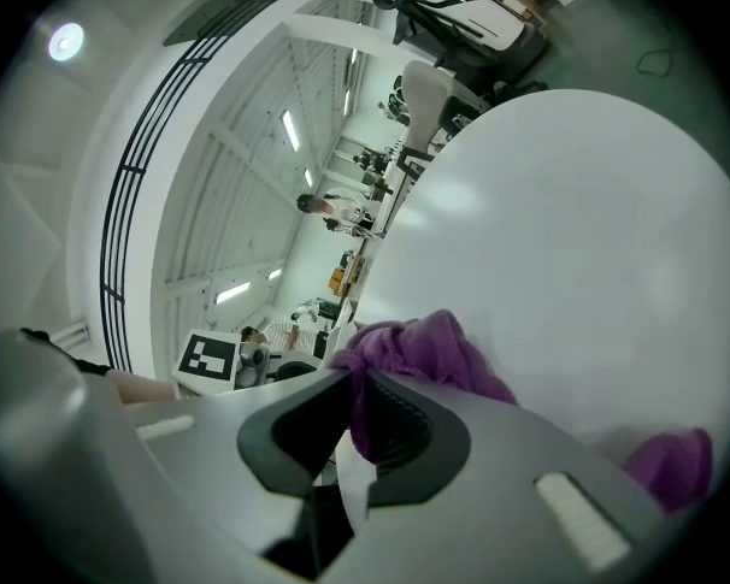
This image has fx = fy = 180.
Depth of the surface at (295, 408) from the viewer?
6.9 cm.
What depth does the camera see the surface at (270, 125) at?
219.1 cm.
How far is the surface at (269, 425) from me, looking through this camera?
5.9 cm.
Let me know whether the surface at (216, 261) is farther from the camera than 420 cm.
No.
